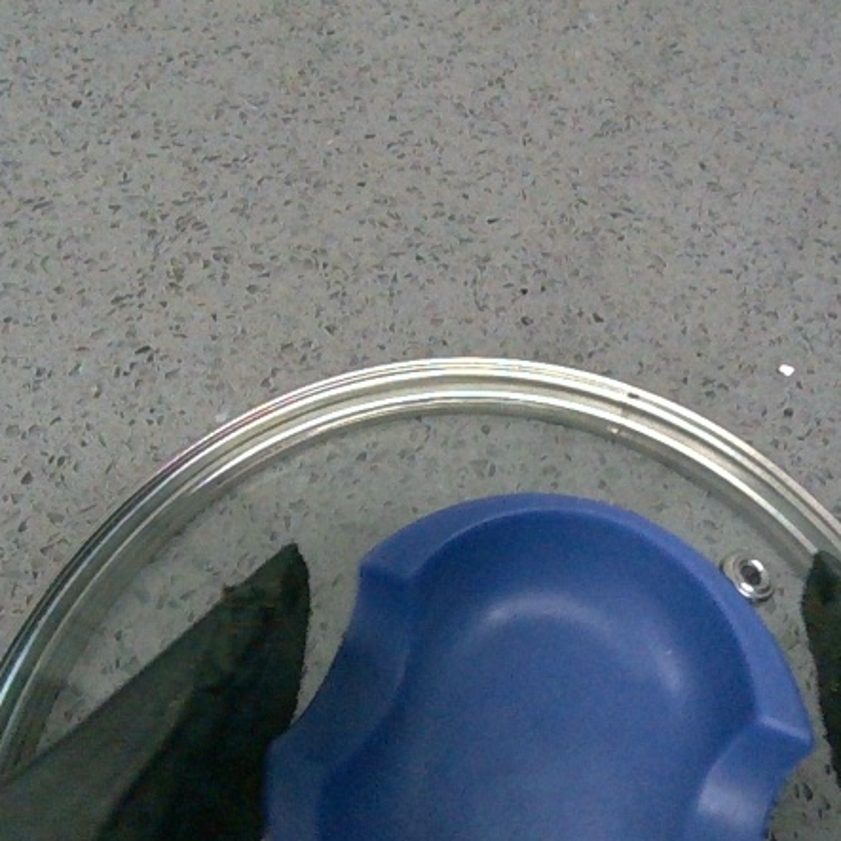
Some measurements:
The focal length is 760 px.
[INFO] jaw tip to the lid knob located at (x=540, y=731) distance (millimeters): 21
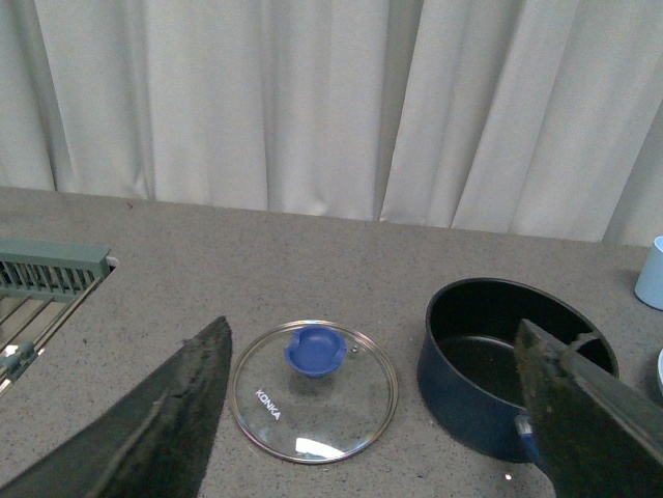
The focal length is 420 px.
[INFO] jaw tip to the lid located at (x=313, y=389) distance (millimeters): 340
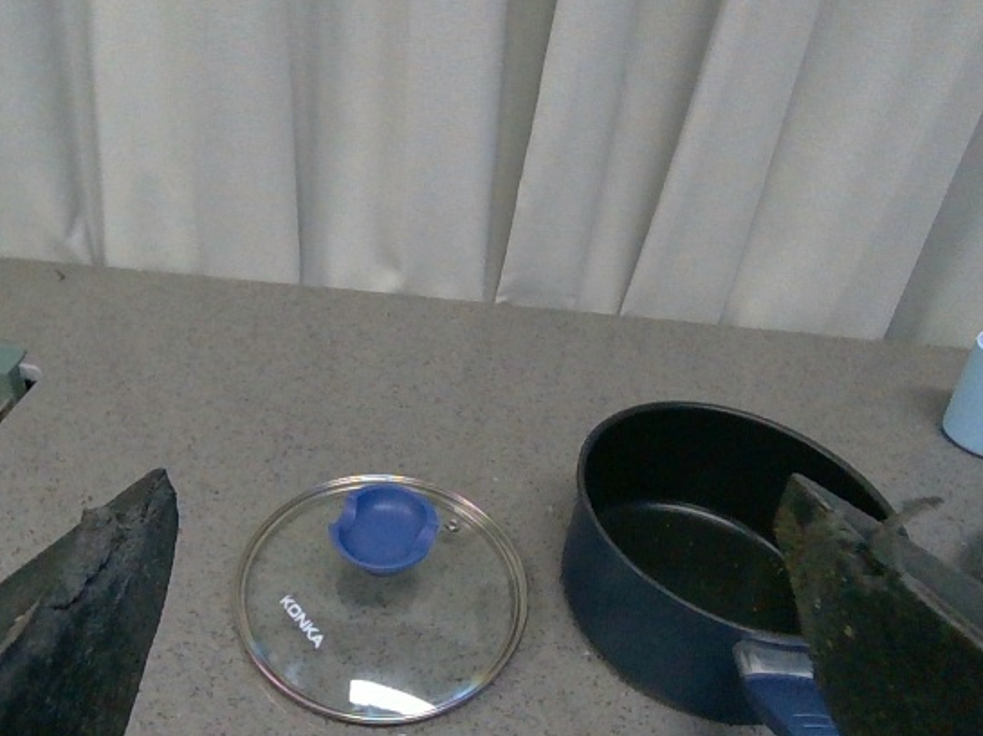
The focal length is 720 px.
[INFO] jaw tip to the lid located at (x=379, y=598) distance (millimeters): 338
